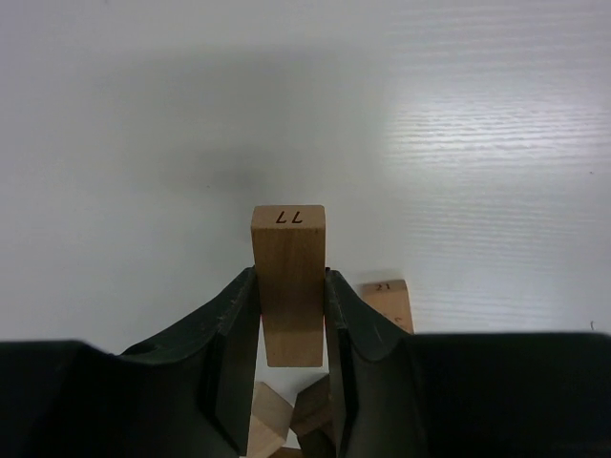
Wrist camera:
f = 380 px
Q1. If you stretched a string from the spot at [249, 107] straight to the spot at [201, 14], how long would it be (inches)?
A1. approx. 2.1 in

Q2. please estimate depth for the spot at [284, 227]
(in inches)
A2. approx. 4.7 in

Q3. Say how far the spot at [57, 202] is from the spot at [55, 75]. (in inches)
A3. approx. 3.0 in

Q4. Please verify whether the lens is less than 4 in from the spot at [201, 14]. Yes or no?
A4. no

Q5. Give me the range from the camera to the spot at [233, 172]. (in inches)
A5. approx. 8.4 in

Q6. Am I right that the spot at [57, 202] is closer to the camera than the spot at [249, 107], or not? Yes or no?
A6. no

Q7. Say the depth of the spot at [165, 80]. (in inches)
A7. approx. 8.0 in

